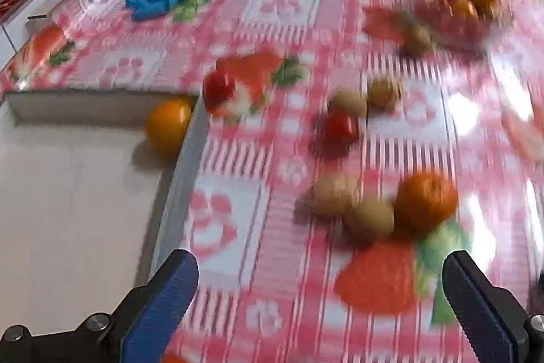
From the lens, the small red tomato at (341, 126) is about 21.6 cm away.
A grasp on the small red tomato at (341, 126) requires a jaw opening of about 2.3 cm.
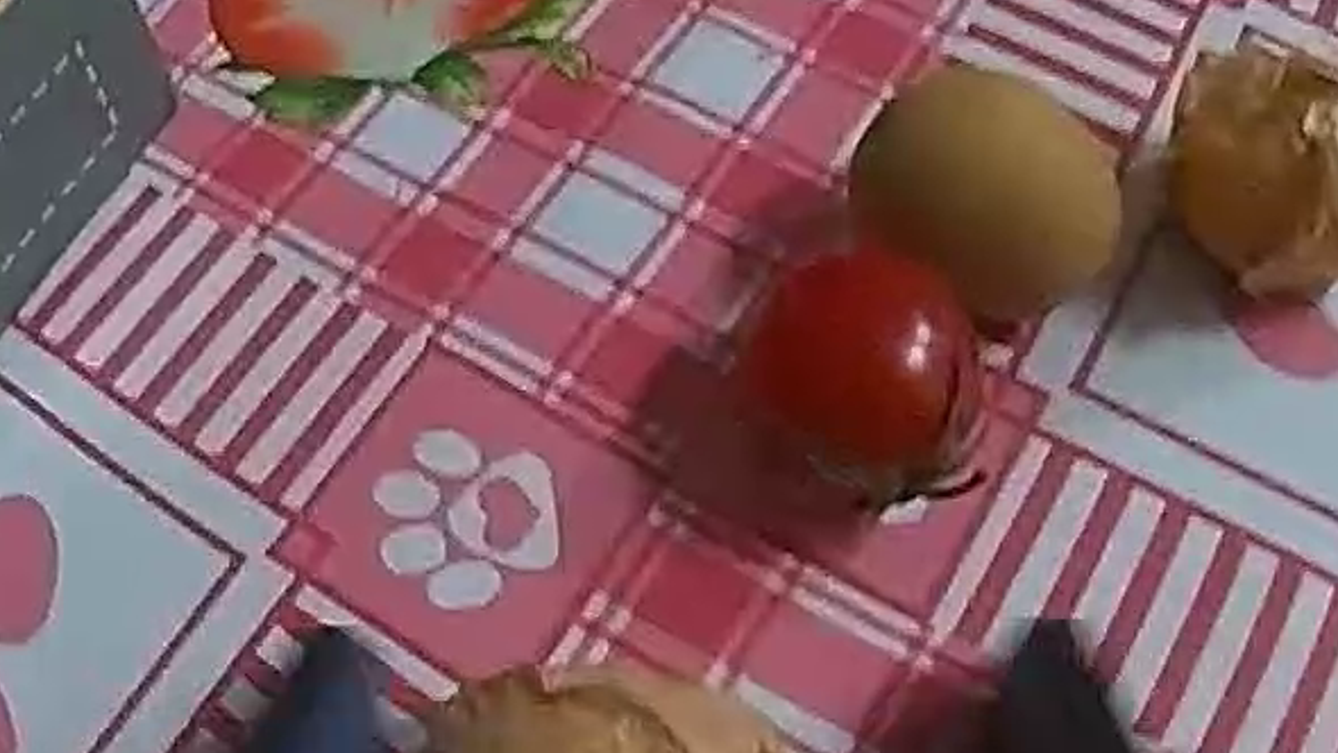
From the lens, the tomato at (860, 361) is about 12.4 cm away.
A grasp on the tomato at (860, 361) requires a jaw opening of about 2.1 cm.
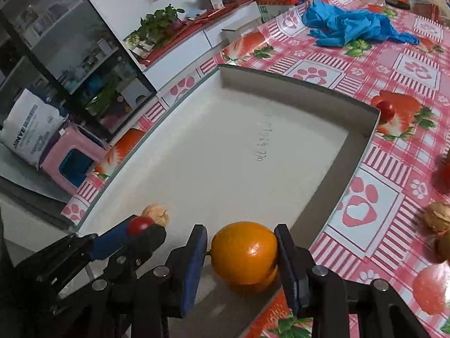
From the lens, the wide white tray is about 20.7 cm away.
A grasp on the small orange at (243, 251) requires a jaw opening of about 3.3 cm.
